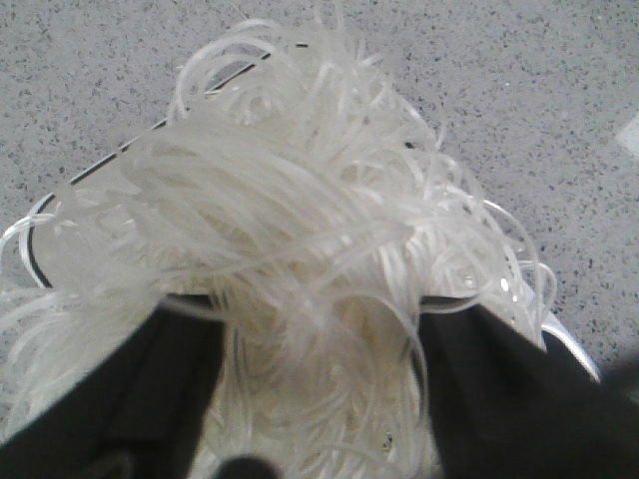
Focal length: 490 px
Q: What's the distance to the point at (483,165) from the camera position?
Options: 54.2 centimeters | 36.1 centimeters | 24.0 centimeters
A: 24.0 centimeters
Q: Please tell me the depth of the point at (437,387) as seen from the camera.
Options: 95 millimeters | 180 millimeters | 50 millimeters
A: 95 millimeters
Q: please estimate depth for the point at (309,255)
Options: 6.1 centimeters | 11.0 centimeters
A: 11.0 centimeters
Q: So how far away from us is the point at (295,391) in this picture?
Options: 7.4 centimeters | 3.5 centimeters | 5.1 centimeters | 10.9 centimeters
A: 10.9 centimeters
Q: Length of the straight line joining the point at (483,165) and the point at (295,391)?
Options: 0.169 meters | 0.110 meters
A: 0.169 meters
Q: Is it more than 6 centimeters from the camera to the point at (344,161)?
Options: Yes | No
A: Yes
